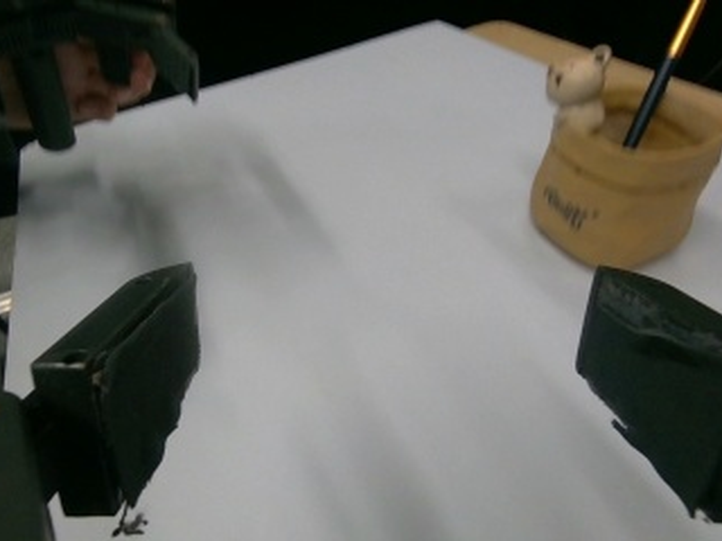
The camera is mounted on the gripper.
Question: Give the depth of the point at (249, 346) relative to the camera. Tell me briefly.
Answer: The depth of the point at (249, 346) is 26.6 centimeters.

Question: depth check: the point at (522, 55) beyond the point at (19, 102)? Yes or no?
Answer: yes

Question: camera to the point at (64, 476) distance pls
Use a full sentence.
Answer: Seen from the camera, the point at (64, 476) lies at a depth of 6.5 centimeters.

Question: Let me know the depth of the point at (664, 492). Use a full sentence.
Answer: The camera's distance to the point at (664, 492) comes out to 19.3 centimeters.

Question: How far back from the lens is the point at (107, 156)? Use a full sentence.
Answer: The distance between the lens and the point at (107, 156) is 45.1 centimeters.

